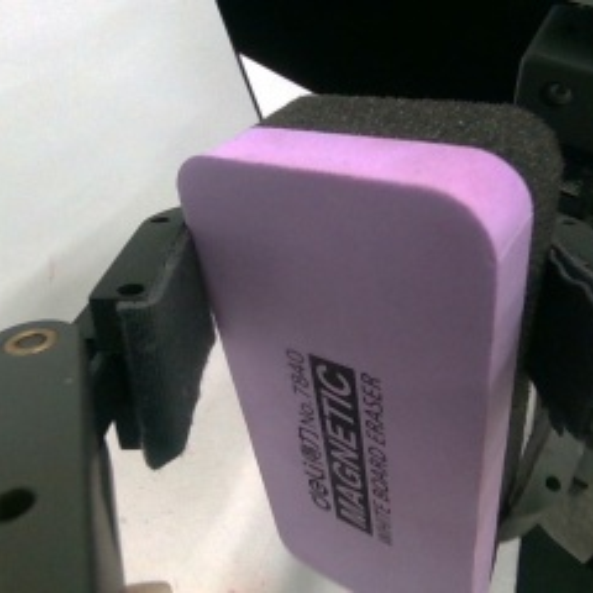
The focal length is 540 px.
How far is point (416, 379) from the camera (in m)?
0.084
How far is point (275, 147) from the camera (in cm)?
8.2
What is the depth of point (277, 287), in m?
0.090
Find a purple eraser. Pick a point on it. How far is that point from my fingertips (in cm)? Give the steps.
Where the fingertips would meet: at (347, 273), depth ≈ 10.8 cm
Purple eraser: at (361, 233), depth ≈ 7.6 cm
Forward = object depth − fingertip depth = 7.6 − 10.8 = -3.2 cm
Right of the fingertips ≈ 0.1 cm
Down from the fingertips ≈ -0.4 cm
Total distance = √(forward² + right² + down²) = √((-3.2)² + 0.1² + (-0.4)²) = 3.2 cm
